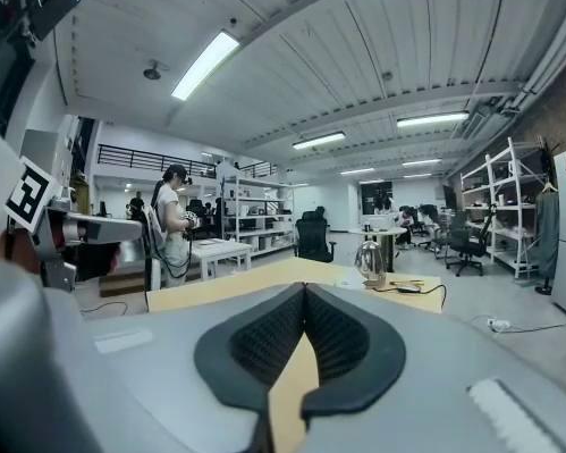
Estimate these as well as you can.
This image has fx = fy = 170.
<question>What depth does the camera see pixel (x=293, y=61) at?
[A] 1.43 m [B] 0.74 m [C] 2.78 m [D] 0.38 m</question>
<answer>[A] 1.43 m</answer>
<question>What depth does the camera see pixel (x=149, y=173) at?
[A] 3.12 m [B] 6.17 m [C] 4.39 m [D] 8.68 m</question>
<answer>[B] 6.17 m</answer>
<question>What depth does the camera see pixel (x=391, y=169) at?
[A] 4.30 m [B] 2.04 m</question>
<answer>[A] 4.30 m</answer>
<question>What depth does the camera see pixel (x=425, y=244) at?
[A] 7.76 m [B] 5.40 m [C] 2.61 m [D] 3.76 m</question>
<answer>[D] 3.76 m</answer>
